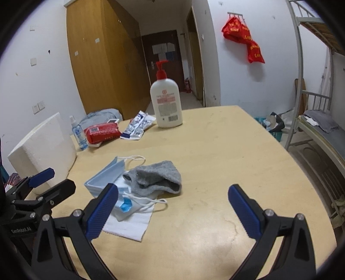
Q: Please report the distance between the lens and the table seen at (215, 150). (in centimeters) Leave out the unit.
A: 28.2
Q: How far into the scene is the spot at (239, 53), counting from the camera, in centimeters? Leave out the unit.
A: 108.8
Q: Distance of the table seen at (215, 150) relative to the spot at (229, 52), in centimeters? Leave out the unit.
A: 144.6
Q: Calculate the distance from the spot at (108, 81) to the spot at (239, 53). (in centimeters) Leave out the unit.
A: 161.5
